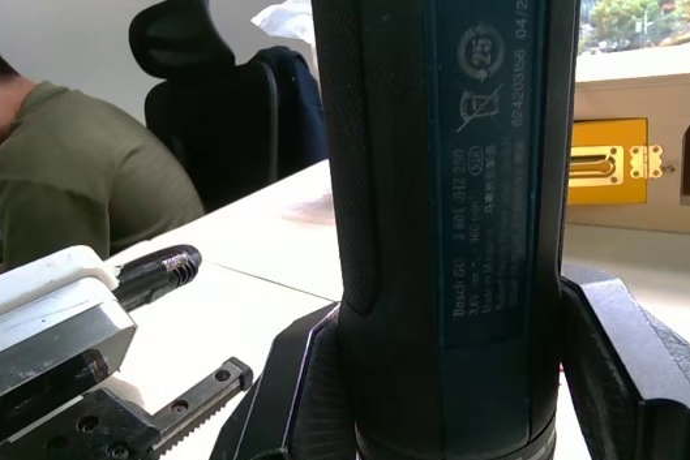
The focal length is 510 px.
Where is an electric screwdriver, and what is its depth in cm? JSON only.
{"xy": [449, 63], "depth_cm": 5.9}
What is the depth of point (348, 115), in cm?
6.5
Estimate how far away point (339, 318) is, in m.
0.082
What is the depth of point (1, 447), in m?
0.131
